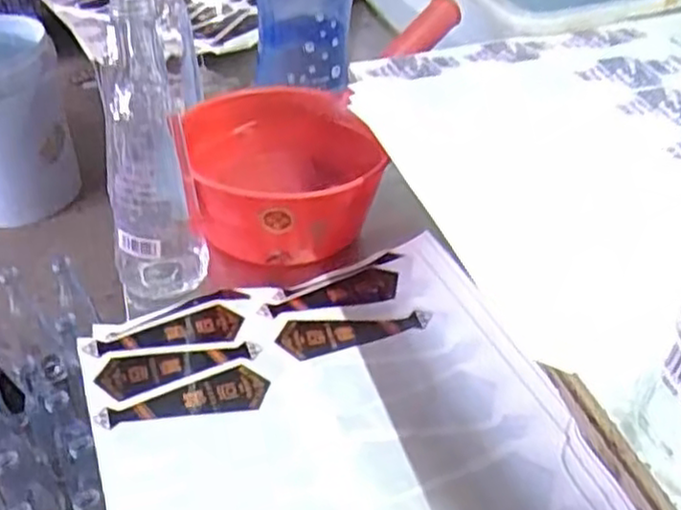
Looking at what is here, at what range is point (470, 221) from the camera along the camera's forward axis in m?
0.588

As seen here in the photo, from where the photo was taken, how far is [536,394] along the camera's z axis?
18.35 inches

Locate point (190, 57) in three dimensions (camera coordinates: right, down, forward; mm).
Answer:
(-150, -197, 721)

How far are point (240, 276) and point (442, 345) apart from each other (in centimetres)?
16.6

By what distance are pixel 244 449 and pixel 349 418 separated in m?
0.070

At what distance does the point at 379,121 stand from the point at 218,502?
0.314 m

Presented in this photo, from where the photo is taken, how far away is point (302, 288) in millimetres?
559

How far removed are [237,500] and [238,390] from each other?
0.079m

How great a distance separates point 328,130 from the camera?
65.9cm

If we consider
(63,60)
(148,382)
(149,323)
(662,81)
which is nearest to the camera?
(148,382)

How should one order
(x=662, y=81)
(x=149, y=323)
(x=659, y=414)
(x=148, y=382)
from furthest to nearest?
(x=662, y=81)
(x=149, y=323)
(x=148, y=382)
(x=659, y=414)

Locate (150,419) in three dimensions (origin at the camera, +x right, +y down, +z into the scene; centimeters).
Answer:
(-11.7, 10.2, 44.3)

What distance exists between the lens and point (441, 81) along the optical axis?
23.29 inches

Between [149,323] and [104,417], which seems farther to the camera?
[149,323]

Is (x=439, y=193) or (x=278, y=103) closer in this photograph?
(x=439, y=193)

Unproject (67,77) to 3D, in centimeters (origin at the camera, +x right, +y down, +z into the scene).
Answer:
(-87.6, -57.2, 228.5)

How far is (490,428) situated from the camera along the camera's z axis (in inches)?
17.81

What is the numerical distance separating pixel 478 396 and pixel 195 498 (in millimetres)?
187

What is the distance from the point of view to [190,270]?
1.826 ft

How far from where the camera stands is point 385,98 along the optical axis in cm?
57.9

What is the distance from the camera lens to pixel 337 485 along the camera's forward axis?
414 mm

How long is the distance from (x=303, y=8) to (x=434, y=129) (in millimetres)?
235

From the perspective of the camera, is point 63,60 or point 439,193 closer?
point 439,193
